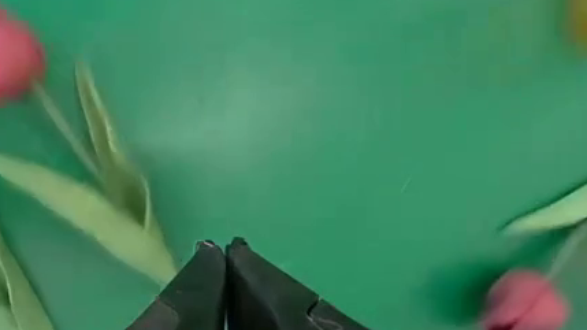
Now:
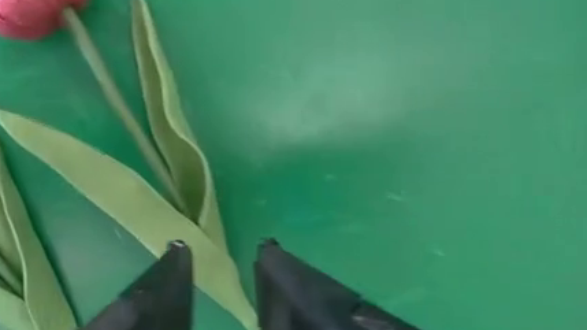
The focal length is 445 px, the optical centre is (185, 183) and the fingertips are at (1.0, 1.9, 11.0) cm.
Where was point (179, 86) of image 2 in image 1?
[117, 125]
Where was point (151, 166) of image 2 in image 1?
[102, 187]
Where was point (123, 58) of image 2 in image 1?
[73, 108]
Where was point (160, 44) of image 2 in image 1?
[100, 96]
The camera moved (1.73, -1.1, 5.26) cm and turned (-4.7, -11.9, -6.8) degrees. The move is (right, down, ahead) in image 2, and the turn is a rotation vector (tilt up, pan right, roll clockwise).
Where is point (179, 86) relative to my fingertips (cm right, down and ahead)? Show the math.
In image 1: (117, 125)
Lens distortion: small
Without the rotation = (117, 125) rotated by (4.7, 11.9, 6.8) degrees = (219, 86)
Disparity in x = 219 − 179 = 40 px
Pixels from centre = 219 − 185 = 34 px
Depth = (focal length × move right − pixels from centre × move ahead) ÷ disparity = (445 × 1.73 − 34 × 5.26) ÷ 40 = (769.85 − 178.84) ÷ 40 = 591.01 ÷ 40 = 14.8 cm
Right of the camera = (x − centre x) × depth ÷ focal length = (179 − 185) × 14.8 ÷ 445 = -0.2 cm
Down from the camera = (y − centre y) × depth ÷ focal length = (86 − 183) × 14.8 ÷ 445 = -3.2 cm
From the fingertips = (right, down, depth) − fingertips = (-0.2, -3.2, 14.8) − (1.0, 1.9, 11.0) = (-1.2, -5.1, 3.8) cm
Would the fingertips close on that exact spot? no
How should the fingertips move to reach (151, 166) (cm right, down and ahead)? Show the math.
In image 1: (102, 187)
Lens distortion: small
Without the rotation = (102, 187) rotated by (4.7, 11.9, 6.8) degrees = (197, 146)
Disparity in x = 197 − 151 = 46 px
Pixels from centre = 197 − 185 = 12 px
Depth = (focal length × move right − pixels from centre × move ahead) ÷ disparity = (445 × 1.73 − 12 × 5.26) ÷ 46 = (769.85 − 63.12) ÷ 46 = 706.73 ÷ 46 = 15.4 cm
Right of the camera = (x − centre x) × depth ÷ focal length = (151 − 185) × 15.4 ÷ 445 = -1.2 cm
Down from the camera = (y − centre y) × depth ÷ focal length = (166 − 183) × 15.4 ÷ 445 = -0.6 cm
From the fingertips = (right, down, depth) − fingertips = (-1.2, -0.6, 15.4) − (1.0, 1.9, 11.0) = (-2.2, -2.5, 4.4) cm
Would the fingertips close on that exact spot? no
